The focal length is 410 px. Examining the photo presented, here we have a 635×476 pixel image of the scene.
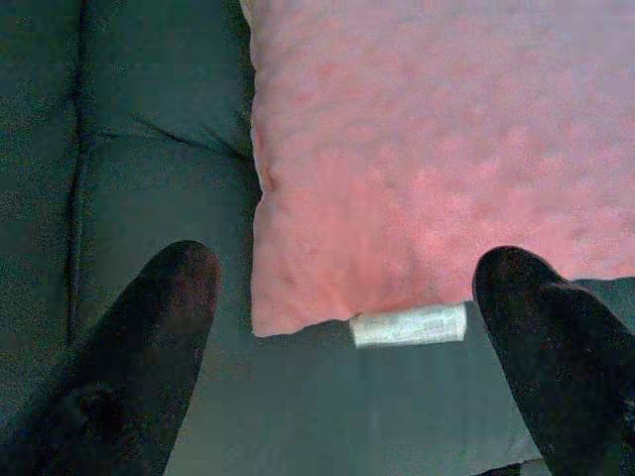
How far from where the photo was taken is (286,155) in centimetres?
19.7

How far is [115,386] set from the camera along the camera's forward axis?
0.190 feet

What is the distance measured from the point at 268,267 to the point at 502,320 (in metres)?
0.125

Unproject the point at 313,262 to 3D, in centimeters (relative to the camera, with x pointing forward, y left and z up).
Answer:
(18.8, 0.4, -1.2)

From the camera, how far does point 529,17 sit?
0.631ft

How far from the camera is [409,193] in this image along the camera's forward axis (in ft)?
0.577

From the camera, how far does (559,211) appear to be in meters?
0.173

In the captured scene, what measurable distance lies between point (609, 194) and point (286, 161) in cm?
14.6

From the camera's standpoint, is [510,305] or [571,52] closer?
[510,305]

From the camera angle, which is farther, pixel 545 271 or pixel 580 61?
pixel 580 61

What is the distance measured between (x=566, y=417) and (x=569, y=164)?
5.59 inches

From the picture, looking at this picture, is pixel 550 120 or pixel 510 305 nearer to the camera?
pixel 510 305

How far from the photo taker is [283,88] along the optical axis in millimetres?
209

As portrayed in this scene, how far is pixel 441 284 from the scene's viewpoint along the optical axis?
0.579ft

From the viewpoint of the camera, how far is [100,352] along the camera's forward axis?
2.42 inches

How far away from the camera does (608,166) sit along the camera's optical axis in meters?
0.178

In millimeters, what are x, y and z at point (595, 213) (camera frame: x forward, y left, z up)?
(175, -120, 10)

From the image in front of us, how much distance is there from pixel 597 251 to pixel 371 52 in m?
0.140

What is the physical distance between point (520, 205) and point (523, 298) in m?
0.106

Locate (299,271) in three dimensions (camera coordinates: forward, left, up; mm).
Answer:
(190, 10, -16)

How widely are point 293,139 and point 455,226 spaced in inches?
3.43
